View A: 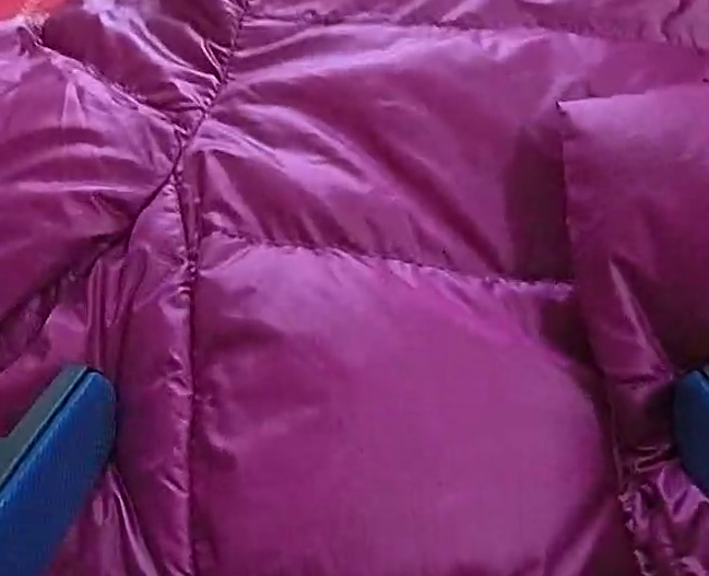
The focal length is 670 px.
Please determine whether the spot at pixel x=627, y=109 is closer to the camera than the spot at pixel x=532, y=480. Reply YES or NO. NO
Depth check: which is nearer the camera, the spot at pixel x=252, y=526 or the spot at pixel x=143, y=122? The spot at pixel x=252, y=526.
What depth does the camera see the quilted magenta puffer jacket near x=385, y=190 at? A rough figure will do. I'd estimate 12 cm.
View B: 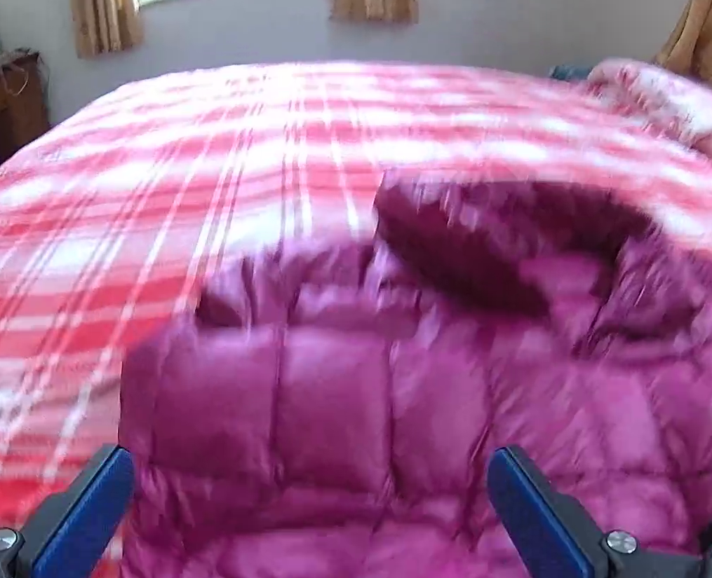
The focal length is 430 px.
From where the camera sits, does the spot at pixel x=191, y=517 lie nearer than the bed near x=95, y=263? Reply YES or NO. YES
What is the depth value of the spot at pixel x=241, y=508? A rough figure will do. 13 cm, roughly.
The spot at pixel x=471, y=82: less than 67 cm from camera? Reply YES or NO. NO
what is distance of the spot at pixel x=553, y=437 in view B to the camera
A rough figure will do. I'd estimate 16 cm.
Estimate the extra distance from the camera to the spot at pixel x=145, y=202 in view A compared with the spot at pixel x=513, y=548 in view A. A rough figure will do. Depth difference is 4 cm.
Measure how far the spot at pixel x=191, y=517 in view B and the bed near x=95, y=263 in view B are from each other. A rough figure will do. 25 cm
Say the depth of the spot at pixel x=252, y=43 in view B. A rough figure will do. About 178 cm from the camera.
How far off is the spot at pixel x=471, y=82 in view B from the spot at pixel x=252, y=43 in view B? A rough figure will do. It's about 133 cm.
